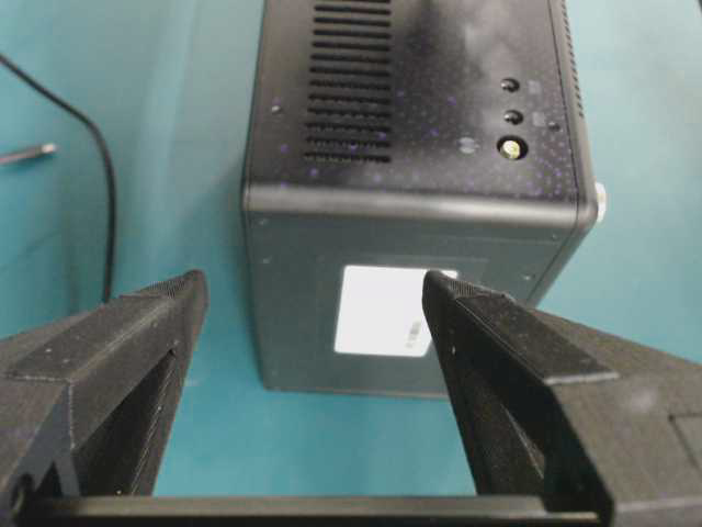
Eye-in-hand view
Question: Taking depth into account, what's the distance between point (x=197, y=412) and point (x=150, y=77)?
Answer: 0.261 m

Question: Going by depth from the camera, is point (x=150, y=77) the nearer one relative to point (x=514, y=358)?
Answer: no

Question: Depth of point (x=372, y=92) from the viewer?
Answer: 0.248 m

Question: how far away is point (x=197, y=412) from the camera in this shot
Answer: 0.391 m

Question: How far into the scene is point (x=499, y=41), counting from the camera?
Answer: 0.264 m

Question: Find which of point (x=592, y=354) and point (x=182, y=412) lies farther from the camera.
Answer: point (x=182, y=412)

Question: distance point (x=182, y=412) and point (x=499, y=41)
Answer: 0.257 m

